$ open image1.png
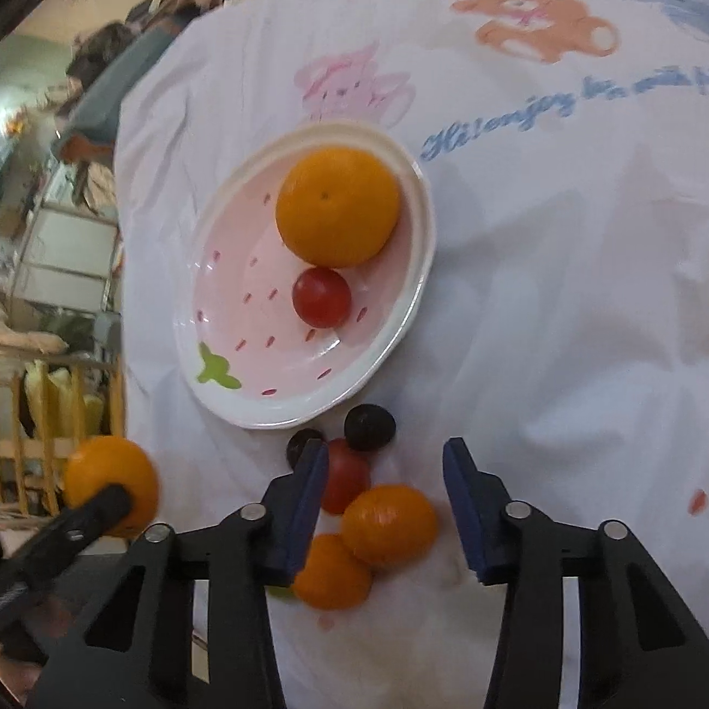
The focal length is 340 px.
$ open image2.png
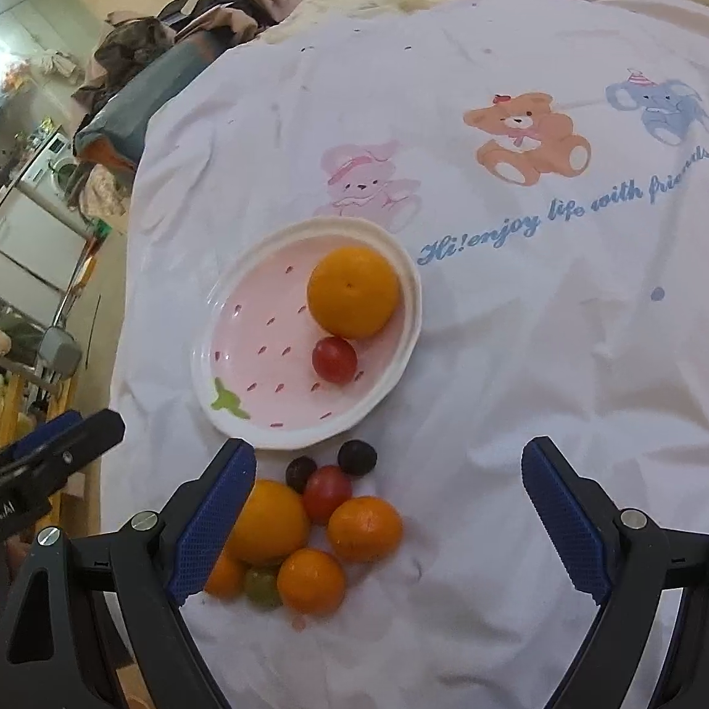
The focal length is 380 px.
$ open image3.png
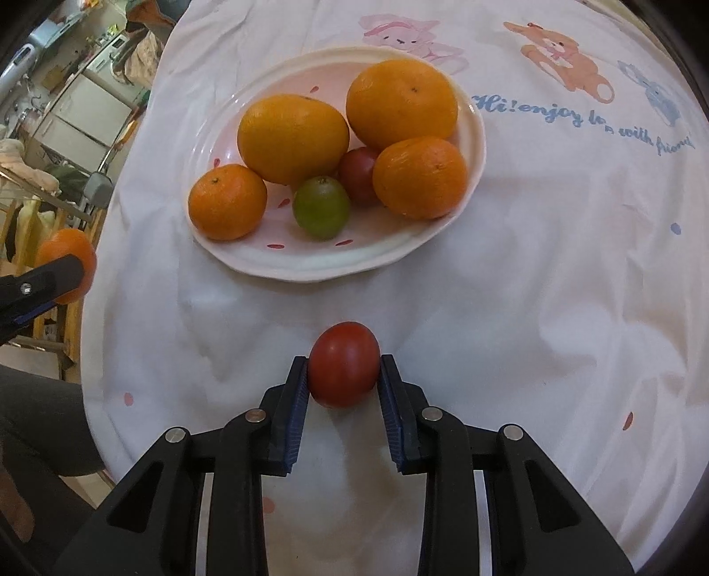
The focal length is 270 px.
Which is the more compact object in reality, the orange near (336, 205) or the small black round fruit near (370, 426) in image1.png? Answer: the small black round fruit
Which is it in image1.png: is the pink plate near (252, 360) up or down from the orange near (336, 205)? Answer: down
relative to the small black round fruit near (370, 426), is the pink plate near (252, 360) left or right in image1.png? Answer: left
